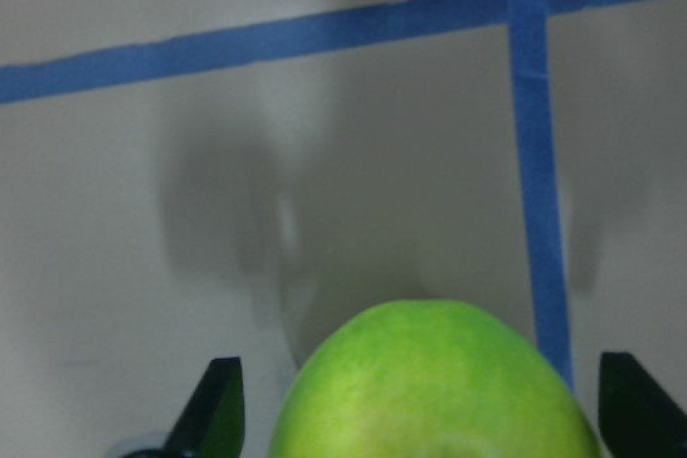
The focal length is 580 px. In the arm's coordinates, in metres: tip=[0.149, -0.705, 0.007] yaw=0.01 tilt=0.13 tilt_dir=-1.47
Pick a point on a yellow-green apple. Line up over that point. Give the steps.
Yellow-green apple: at (433, 390)
Going straight down, the gripper lands at: (412, 331)
Gap right in the image ≈ 0.001 m
Gap up in the image ≈ 0.014 m, ignoring height (the point only appears below the landing spot because of the viewpoint)
Image right, in the arm's axes = (cos(yaw), sin(yaw)) = (cos(0.01), sin(0.01)) = (1.000, 0.010)
Image up, in the arm's axes = (-sin(yaw), cos(yaw)) = (-0.010, 1.000)
Move = gap right × image right + gap up × image up = 0.001 × (1.000, 0.010) + 0.014 × (-0.010, 1.000) = (0.001, 0.014) m
Goal = tip + move = (0.149, -0.705) + (0.001, 0.014) = (0.150, -0.691) m
Length of the move = √(0.001² + 0.014²) = 0.014 m
Lined up to begin with (within 0.02 m)? 0.014 < 0.02, so yes
